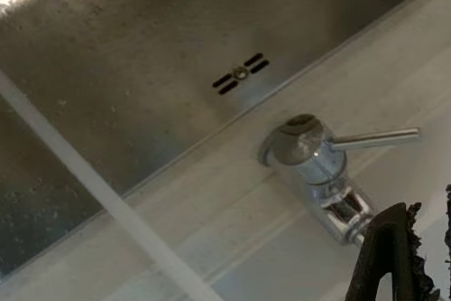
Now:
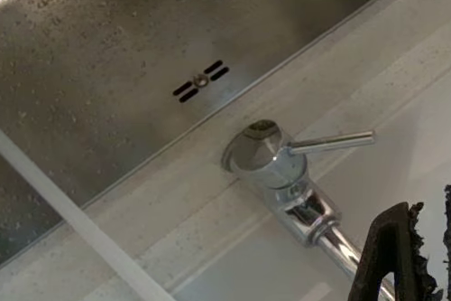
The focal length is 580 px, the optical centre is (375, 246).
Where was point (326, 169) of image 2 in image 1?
[361, 166]
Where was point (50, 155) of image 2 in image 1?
[89, 144]
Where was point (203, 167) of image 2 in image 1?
[240, 161]
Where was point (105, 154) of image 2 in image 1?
[143, 145]
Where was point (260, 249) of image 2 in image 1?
[293, 245]
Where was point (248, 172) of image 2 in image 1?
[287, 167]
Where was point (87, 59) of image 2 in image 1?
[126, 49]
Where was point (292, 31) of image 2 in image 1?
[333, 24]
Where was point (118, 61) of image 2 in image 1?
[158, 52]
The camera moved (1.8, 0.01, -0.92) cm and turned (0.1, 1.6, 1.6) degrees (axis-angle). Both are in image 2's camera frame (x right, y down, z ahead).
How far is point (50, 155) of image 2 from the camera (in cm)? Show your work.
Match in image 1: (89, 144)
Lens distortion: small
Without the rotation = (89, 144) rotated by (-0.1, -1.6, -1.6) degrees = (66, 152)
Parallax in x = 66 - 50 = 16 px
Pixels from centre = 66 - 375 = -309 px
Depth = (focal length · move right - pixels from centre · move ahead) / parallax = (580 · 1.8 - (-309) · (-0.92)) / 16 = (1044 - 284.28) / 16 = 759.72 / 16 = 47.5 cm
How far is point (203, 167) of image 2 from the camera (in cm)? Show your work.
Match in image 1: (240, 161)
Lens distortion: small
Without the rotation = (240, 161) rotated by (-0.1, -1.6, -1.6) degrees = (221, 165)
Parallax in x = 221 - 203 = 18 px
Pixels from centre = 221 - 375 = -154 px
Depth = (focal length · move right - pixels from centre · move ahead) / parallax = (580 · 1.8 - (-154) · (-0.92)) / 18 = (1044 - 141.68) / 18 = 902.32 / 18 = 50.1 cm
